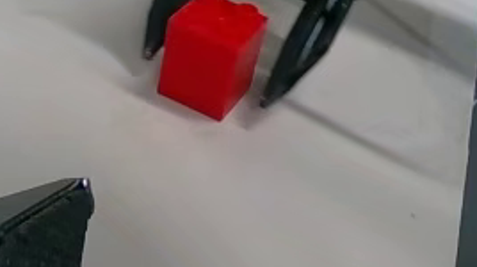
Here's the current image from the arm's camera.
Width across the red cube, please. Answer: About 4 cm, judging by the image.
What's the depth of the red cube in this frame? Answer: Depth: 28 cm.
